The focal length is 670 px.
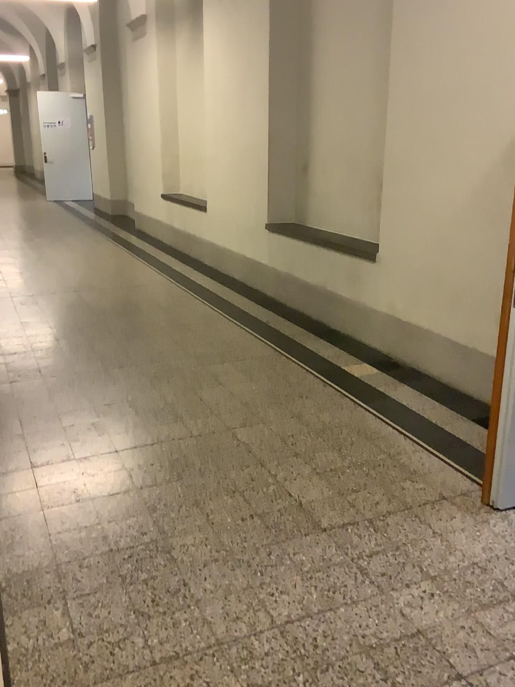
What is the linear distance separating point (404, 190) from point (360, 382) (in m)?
1.29

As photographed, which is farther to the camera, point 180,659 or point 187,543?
point 187,543

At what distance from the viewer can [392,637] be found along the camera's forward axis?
2117 millimetres

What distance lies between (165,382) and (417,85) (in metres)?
2.40

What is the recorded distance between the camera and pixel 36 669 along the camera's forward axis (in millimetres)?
1975

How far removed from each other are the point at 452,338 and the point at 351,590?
7.22 feet

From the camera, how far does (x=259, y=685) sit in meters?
1.93

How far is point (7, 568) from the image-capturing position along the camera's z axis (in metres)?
2.41

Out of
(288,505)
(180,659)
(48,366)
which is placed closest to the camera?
(180,659)

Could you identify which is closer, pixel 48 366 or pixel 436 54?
pixel 436 54

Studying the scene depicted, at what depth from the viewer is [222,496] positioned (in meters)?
2.89

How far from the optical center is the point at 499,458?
2.74m

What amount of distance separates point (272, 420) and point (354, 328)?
1592mm

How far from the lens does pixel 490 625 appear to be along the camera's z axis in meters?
2.18

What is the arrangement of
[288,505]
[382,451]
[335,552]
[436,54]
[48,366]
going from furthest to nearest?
[48,366] > [436,54] > [382,451] > [288,505] > [335,552]

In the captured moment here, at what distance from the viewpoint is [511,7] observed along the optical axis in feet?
10.8

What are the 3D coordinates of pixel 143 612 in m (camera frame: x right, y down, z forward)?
(-0.37, 0.88, 2.21)

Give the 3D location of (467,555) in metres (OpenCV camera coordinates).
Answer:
(0.78, 0.78, 2.52)

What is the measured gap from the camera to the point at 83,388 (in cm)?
405

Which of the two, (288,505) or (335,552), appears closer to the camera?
(335,552)

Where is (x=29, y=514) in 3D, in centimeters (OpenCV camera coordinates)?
(-93, 70, 273)

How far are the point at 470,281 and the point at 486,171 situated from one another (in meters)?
0.64

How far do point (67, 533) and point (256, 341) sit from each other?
8.54 ft
